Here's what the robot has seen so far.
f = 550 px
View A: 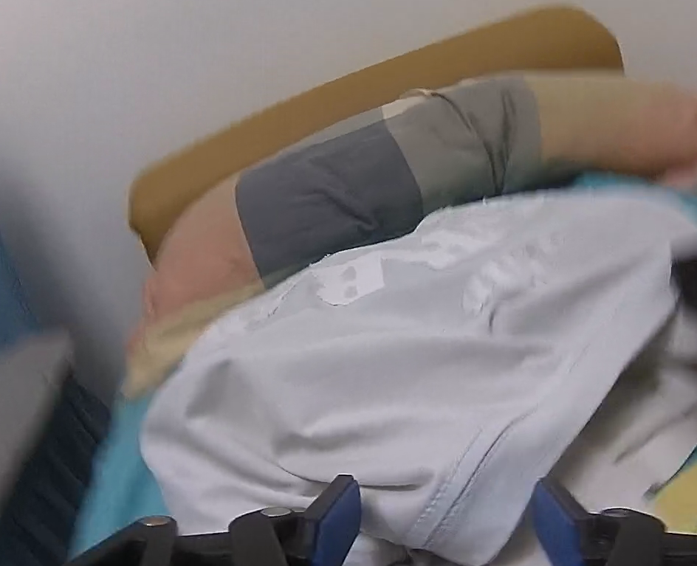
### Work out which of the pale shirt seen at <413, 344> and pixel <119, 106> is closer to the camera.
Of the pale shirt seen at <413, 344> and pixel <119, 106>, the shallower in depth is the pale shirt seen at <413, 344>.

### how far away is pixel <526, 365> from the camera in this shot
Along the camera's viewing axis, pixel <526, 365> is 20.0 centimeters out.

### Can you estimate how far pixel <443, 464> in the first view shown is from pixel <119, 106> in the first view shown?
As the crow flies, pixel <119, 106> in the first view shown to pixel <443, 464> in the first view shown is 92.8 centimeters.

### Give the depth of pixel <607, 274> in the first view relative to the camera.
The depth of pixel <607, 274> in the first view is 21.9 centimeters.

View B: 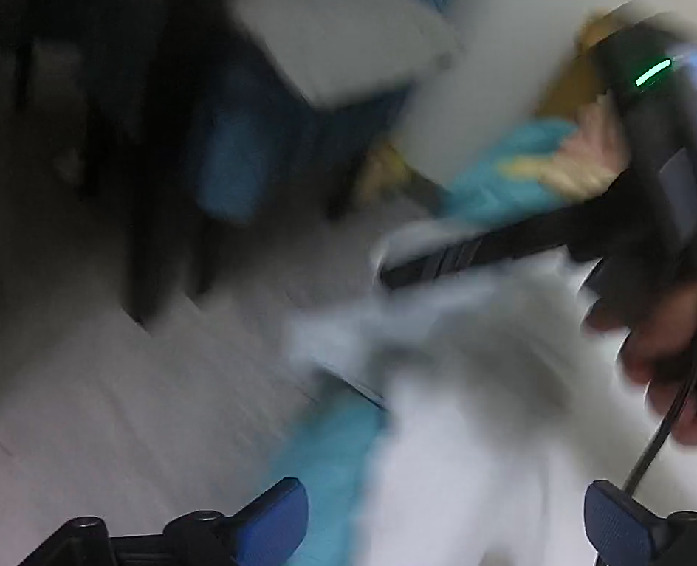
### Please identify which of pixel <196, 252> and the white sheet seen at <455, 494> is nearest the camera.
Comparing pixel <196, 252> and the white sheet seen at <455, 494>, the smaller distance from the camera belongs to the white sheet seen at <455, 494>.

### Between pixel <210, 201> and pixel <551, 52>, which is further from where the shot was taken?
Given pixel <551, 52> and pixel <210, 201>, the farther one from the lens is pixel <551, 52>.

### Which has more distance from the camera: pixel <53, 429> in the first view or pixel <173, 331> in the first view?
Of pixel <173, 331> in the first view and pixel <53, 429> in the first view, the camera is farther from pixel <53, 429> in the first view.

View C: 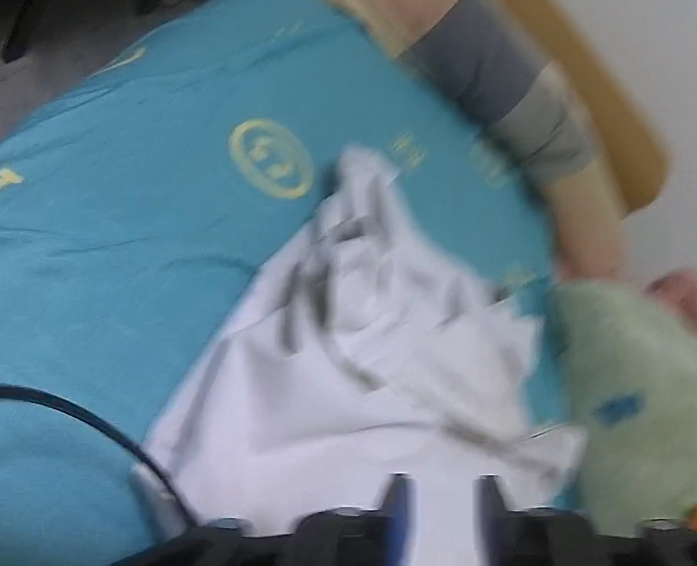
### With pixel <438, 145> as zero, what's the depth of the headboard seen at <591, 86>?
From the camera, the headboard seen at <591, 86> is more distant than pixel <438, 145> by 33.7 centimeters.

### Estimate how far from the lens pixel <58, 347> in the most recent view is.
The estimated depth of pixel <58, 347> in the most recent view from the camera is 23.1 centimeters.

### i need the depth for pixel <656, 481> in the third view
Pixel <656, 481> in the third view appears at a camera distance of 47.5 centimeters.

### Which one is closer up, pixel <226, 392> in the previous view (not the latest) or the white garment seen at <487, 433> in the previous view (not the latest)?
Looking at pixel <226, 392> in the previous view (not the latest) and the white garment seen at <487, 433> in the previous view (not the latest), what sits nearer the lens is the white garment seen at <487, 433> in the previous view (not the latest).

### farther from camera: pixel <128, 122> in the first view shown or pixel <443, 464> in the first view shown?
Between pixel <128, 122> in the first view shown and pixel <443, 464> in the first view shown, the more distant from the lens is pixel <128, 122> in the first view shown.

